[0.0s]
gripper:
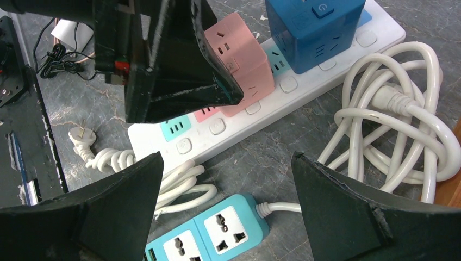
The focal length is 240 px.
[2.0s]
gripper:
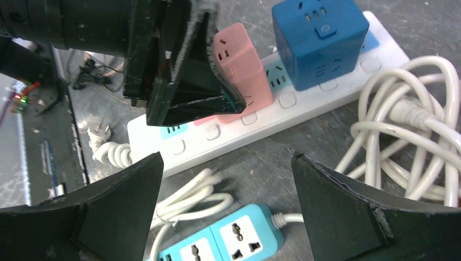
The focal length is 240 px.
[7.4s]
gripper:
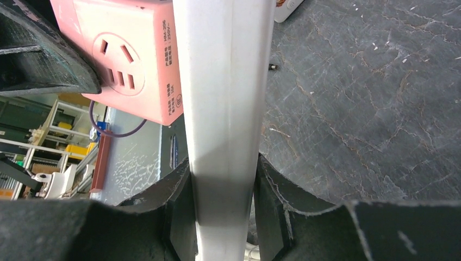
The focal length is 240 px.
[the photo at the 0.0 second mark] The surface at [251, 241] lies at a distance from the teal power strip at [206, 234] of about 4.3 centimetres.
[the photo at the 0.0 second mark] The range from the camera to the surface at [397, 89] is 19.6 centimetres.
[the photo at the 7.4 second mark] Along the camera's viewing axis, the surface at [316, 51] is 28.1 centimetres out.
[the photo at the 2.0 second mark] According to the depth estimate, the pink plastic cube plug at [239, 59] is 19.4 centimetres from the camera.
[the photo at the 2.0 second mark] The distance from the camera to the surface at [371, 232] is 6.7 centimetres.
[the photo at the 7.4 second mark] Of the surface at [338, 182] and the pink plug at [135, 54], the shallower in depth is the pink plug at [135, 54].
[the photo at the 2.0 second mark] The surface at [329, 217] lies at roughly 9.5 centimetres from the camera.
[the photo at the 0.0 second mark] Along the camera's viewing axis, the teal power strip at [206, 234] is 22.2 centimetres out.
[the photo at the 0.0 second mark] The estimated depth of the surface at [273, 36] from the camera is 24.2 centimetres.
